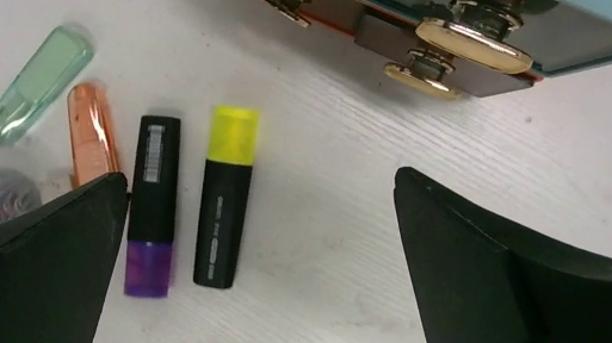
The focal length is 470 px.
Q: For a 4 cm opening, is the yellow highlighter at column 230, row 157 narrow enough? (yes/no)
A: yes
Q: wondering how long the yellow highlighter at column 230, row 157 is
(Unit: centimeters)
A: roughly 10.2 cm
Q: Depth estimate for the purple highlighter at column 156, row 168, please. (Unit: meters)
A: roughly 0.271 m
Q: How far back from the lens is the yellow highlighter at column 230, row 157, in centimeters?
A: roughly 26.6 cm
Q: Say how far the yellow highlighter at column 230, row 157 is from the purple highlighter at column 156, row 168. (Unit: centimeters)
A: roughly 4.4 cm
